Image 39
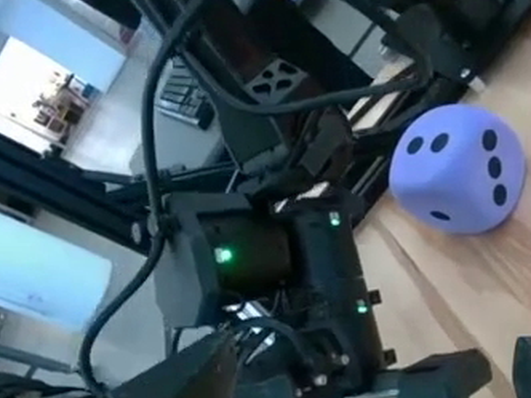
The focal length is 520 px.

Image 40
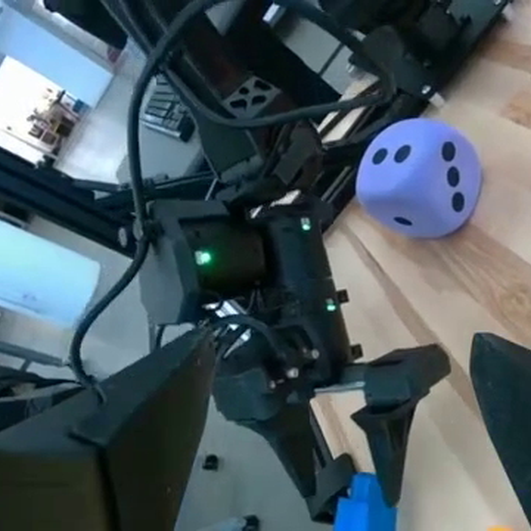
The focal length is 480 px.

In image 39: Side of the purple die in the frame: right.
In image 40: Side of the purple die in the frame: right.
